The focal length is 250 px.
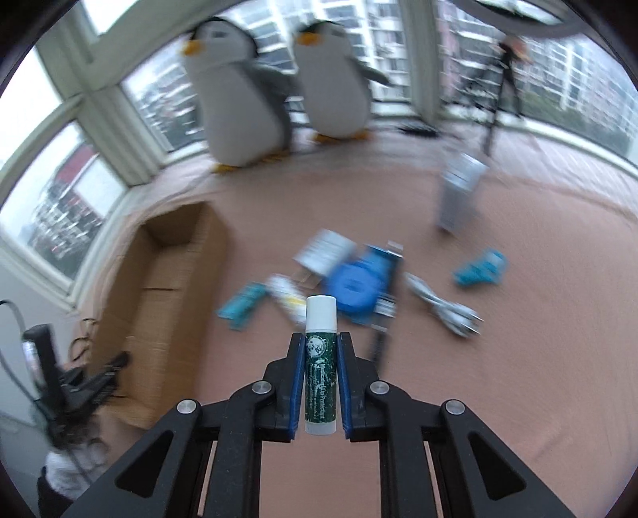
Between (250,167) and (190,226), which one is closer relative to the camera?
(190,226)

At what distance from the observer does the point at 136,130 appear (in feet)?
1.406

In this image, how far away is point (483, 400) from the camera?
0.154m

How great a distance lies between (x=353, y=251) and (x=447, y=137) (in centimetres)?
28.5

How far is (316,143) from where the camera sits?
0.390 m

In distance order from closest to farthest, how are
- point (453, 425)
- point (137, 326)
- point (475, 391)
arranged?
point (453, 425), point (475, 391), point (137, 326)

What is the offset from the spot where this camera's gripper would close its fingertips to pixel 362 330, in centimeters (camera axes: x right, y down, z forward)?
(3.7, 1.1, 8.4)

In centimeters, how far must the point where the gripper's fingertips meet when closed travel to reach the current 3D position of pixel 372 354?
8.3

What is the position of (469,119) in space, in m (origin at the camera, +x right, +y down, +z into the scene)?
(0.282, -0.299, 0.332)

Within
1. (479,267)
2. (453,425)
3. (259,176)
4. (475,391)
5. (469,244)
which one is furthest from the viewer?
(259,176)

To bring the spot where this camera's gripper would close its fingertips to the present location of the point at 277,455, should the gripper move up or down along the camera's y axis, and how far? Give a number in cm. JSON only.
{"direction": "down", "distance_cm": 12.1}

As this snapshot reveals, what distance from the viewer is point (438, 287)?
21.4 cm

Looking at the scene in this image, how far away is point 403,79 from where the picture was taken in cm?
32.9

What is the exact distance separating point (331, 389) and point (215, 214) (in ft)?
0.784

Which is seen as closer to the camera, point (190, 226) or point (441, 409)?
point (441, 409)

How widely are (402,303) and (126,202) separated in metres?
0.707

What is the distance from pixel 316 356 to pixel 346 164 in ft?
1.018

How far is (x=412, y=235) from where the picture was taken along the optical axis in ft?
0.817

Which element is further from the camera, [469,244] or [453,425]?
[469,244]

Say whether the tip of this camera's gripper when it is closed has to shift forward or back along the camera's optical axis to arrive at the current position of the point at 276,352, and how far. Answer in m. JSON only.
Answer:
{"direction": "forward", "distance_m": 0.093}

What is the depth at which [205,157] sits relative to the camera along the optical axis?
1.622ft

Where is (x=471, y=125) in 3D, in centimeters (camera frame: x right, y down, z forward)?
(28.4, -28.3, 33.2)

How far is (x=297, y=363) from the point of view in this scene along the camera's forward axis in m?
0.094

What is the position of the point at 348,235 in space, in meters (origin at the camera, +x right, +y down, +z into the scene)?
(0.032, -0.046, 0.269)

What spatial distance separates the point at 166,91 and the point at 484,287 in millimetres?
717

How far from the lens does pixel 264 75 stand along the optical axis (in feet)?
0.922

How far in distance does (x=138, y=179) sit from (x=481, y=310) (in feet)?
2.652
